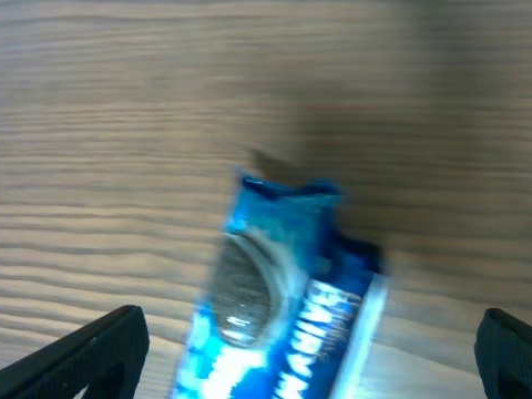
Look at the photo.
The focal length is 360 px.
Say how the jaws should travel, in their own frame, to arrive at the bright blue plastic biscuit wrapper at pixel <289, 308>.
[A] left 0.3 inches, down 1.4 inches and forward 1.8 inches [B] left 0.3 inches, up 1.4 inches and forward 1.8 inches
[A] left 0.3 inches, down 1.4 inches and forward 1.8 inches
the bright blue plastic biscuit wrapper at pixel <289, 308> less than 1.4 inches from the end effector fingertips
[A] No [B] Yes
[A] No
